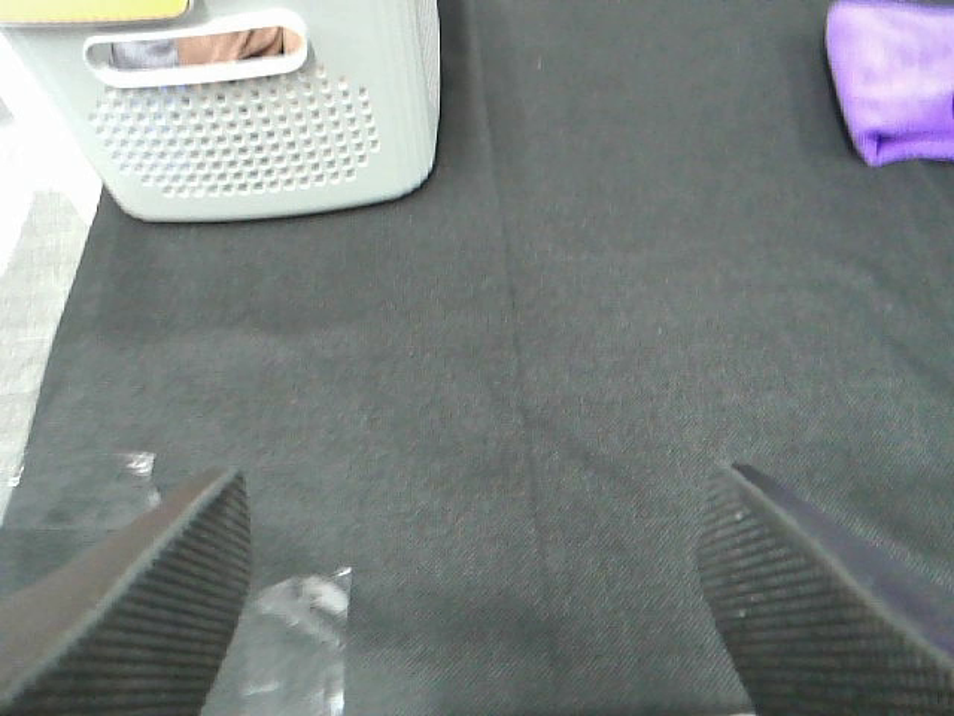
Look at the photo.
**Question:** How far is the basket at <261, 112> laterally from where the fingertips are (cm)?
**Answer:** left 9.4

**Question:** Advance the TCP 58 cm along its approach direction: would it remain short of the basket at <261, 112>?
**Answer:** No.

